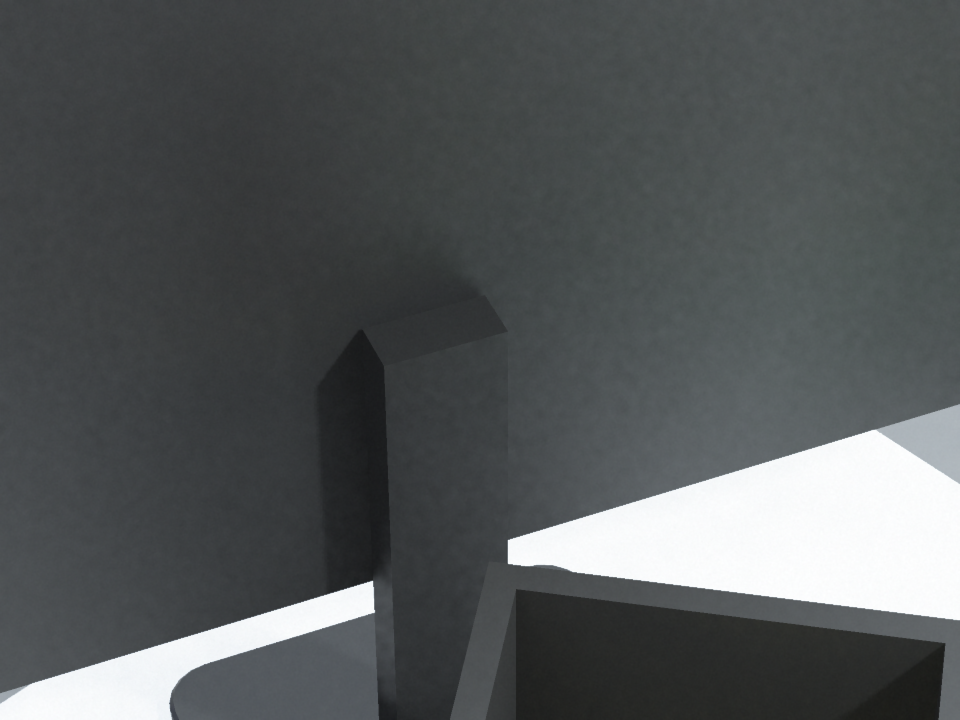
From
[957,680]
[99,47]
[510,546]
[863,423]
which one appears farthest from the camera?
[510,546]

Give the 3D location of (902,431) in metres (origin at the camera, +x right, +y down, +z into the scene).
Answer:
(0.370, 0.063, 2.664)

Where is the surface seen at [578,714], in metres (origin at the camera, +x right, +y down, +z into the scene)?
(0.041, 0.149, 1.275)

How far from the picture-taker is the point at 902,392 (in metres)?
1.424

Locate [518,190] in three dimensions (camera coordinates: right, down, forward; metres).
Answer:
(0.016, -0.069, 1.247)

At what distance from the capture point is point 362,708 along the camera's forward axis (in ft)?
4.800

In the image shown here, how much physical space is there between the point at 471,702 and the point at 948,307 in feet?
1.127

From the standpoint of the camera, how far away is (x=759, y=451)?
1411 millimetres

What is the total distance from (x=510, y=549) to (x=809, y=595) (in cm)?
15.4

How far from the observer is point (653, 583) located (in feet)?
4.046

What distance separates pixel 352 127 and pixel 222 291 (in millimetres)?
87

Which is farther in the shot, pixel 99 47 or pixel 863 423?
pixel 863 423

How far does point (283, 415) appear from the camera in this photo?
127.5cm

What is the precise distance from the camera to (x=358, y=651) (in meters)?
1.490

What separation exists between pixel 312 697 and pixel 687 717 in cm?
26.4

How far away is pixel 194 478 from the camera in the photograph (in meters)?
1.278

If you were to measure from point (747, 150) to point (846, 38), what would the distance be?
63mm

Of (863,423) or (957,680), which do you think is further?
(863,423)

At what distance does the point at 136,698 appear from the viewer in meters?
1.482

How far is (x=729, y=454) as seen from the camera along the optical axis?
1404mm

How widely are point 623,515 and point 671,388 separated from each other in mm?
225

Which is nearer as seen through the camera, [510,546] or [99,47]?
[99,47]

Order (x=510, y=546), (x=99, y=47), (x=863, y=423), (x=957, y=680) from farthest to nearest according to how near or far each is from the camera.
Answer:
1. (x=510, y=546)
2. (x=863, y=423)
3. (x=957, y=680)
4. (x=99, y=47)
